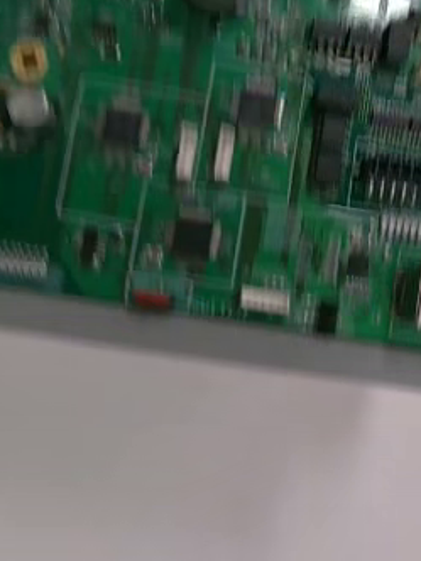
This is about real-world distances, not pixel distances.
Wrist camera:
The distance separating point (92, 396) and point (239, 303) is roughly 15.0 centimeters.
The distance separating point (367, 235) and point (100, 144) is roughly 7.4 centimeters.
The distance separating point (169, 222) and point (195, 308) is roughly 2.3 centimeters.
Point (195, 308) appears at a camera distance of 17.3 centimeters.
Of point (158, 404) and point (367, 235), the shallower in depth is point (367, 235).
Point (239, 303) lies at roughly 17.3 centimeters from the camera.
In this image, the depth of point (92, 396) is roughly 30.3 centimeters.
